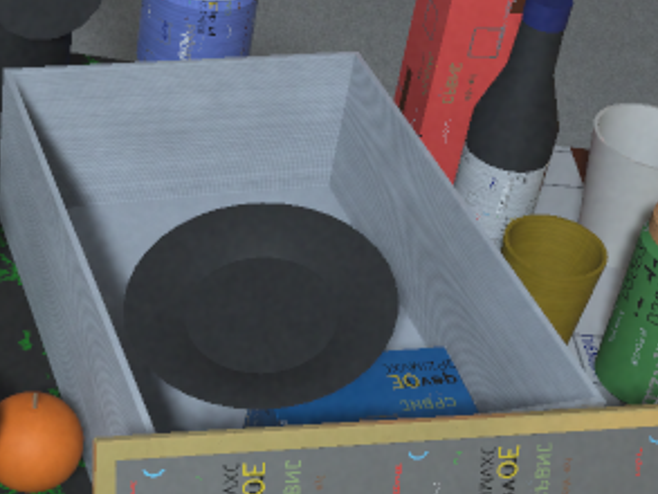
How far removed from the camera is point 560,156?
1.31 meters

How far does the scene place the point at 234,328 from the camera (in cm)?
93.5

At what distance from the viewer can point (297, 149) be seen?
1181 millimetres

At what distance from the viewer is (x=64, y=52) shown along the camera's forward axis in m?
1.15

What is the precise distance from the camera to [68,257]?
0.93 meters

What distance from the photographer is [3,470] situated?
88.4cm

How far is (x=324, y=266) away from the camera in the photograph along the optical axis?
96.7 cm

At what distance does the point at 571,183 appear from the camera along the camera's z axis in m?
1.28

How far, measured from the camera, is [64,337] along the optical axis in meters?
0.96
